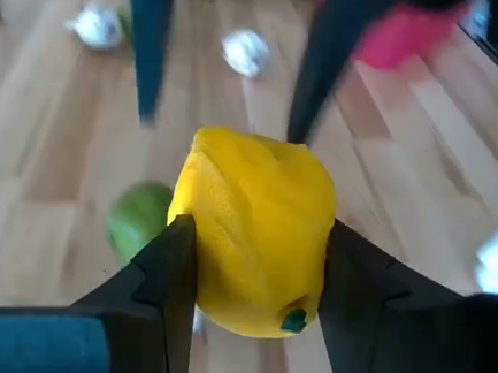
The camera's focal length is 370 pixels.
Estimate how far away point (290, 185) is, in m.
0.096
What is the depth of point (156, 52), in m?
0.122
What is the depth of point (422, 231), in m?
0.269
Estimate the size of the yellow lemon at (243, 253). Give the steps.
Physical span: about 5.4 cm
Edges: (226, 328), (271, 138)
Span in the image = sqrt((271 - 226)^2 + (328 - 138)^2) = 195 px
